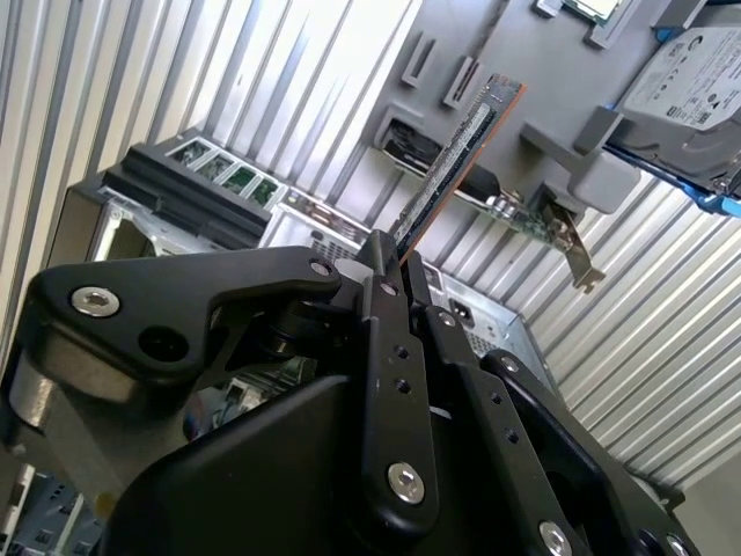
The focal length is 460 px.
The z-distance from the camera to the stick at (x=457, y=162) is 13.3 cm.
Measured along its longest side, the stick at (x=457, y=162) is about 5.8 cm.
